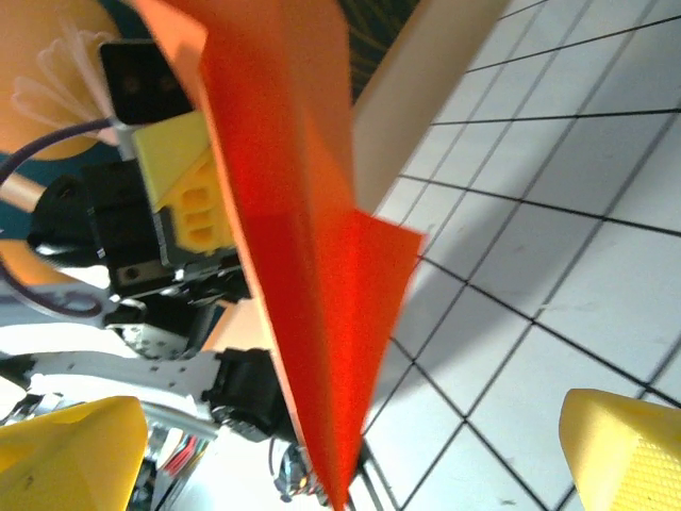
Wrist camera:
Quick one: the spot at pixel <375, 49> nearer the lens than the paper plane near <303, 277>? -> Nope.
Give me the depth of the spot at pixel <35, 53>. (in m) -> 0.585 metres.
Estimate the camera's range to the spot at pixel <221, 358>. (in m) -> 0.470 metres.
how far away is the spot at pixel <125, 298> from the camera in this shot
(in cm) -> 20.5 centimetres.
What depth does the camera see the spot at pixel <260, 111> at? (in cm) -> 12.8 centimetres.
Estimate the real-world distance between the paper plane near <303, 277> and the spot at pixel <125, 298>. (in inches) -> 5.0 inches.
